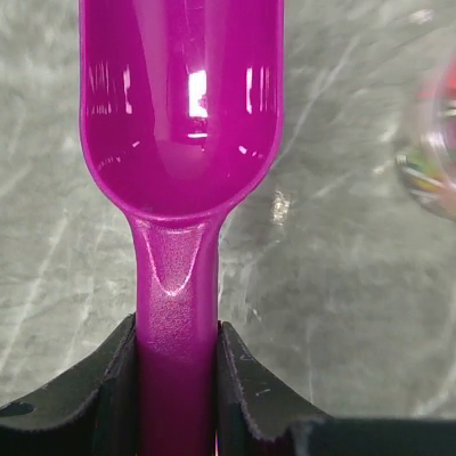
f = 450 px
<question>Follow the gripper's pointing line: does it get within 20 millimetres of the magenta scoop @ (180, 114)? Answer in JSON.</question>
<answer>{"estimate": false}</answer>
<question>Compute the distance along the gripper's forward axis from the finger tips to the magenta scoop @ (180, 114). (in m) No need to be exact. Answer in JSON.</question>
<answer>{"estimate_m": 0.04}</answer>
